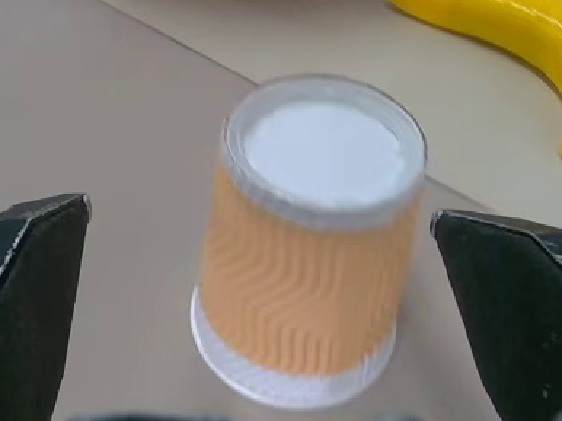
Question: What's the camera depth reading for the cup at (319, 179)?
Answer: 0.140 meters

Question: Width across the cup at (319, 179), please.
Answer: 0.058 meters

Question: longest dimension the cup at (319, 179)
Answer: 0.103 meters

